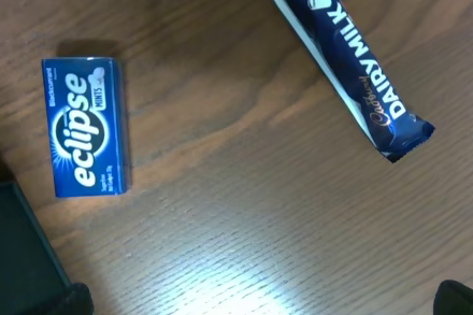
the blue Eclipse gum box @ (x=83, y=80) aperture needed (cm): 4
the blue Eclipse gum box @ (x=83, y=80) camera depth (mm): 190
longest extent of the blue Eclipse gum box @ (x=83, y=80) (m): 0.08
